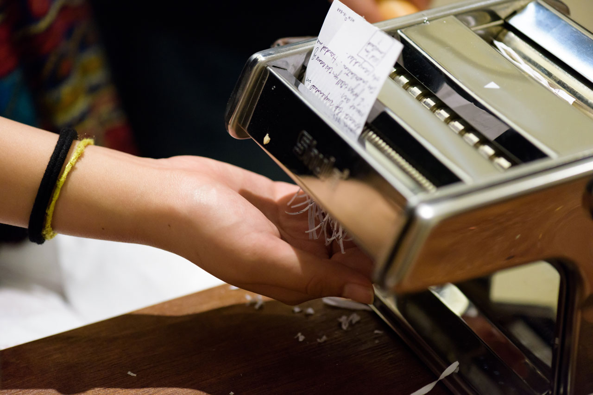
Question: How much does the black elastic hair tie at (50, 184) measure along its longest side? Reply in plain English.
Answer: Estimated 0.058 m.

